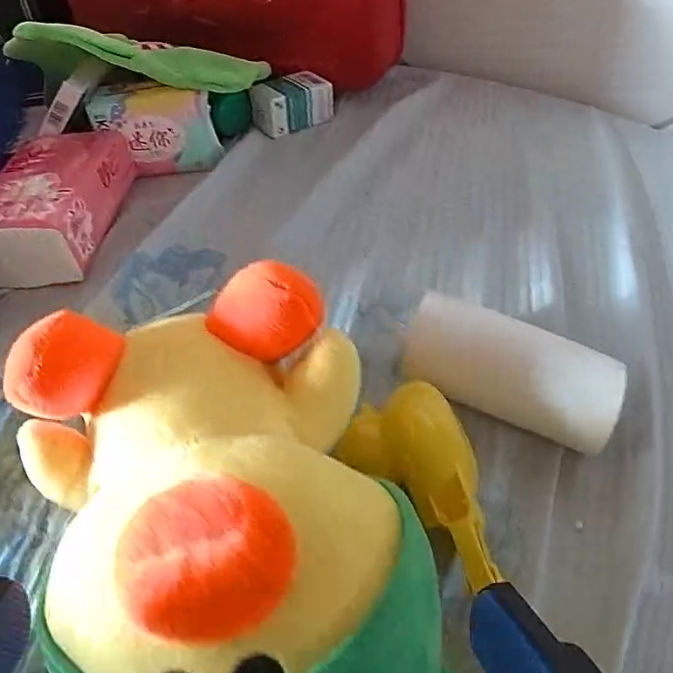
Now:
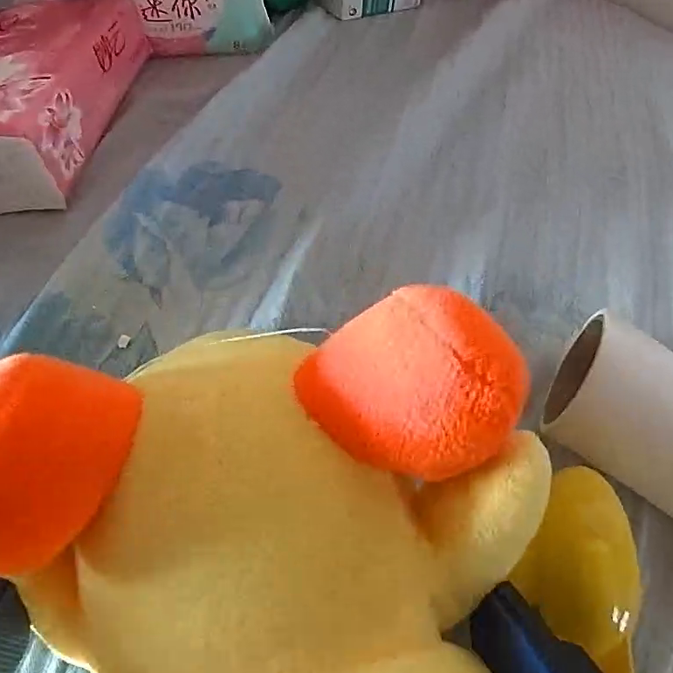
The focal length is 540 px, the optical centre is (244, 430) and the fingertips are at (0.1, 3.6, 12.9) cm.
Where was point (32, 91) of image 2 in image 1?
[58, 199]
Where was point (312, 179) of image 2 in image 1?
[247, 249]
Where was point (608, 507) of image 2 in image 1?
[434, 401]
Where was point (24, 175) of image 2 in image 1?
[55, 256]
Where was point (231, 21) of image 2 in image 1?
[192, 146]
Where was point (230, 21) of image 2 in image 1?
[191, 146]
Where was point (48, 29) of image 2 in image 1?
[64, 156]
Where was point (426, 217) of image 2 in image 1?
[324, 264]
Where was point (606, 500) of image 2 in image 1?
[432, 398]
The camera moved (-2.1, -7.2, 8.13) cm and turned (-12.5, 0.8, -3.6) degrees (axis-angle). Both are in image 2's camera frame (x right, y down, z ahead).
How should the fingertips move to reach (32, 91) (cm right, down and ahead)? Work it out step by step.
Match in image 1: (58, 199)
Lens distortion: too large to triangulate
Depth ~ 17.1 cm
Right of the camera ~ -8.4 cm
Down from the camera ~ -13.5 cm
From the fingertips = (right, down, depth) - fingertips = (-8.4, -13.5, 17.1) - (0.1, 3.6, 12.9) = (-8.5, -17.1, 4.2) cm
Would closing now pinch that exact spot? no
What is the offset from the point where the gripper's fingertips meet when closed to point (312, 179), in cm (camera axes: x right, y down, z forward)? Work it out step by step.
Match in image 1: (247, 249)
Lens distortion: too large to triangulate
Depth ~ 20.0 cm
Right of the camera ~ 2.7 cm
Down from the camera ~ -10.1 cm
From the fingertips = (right, down, depth) - fingertips = (2.7, -10.1, 20.0) - (0.1, 3.6, 12.9) = (2.6, -13.7, 7.1) cm
Would closing now pinch that exact spot? no
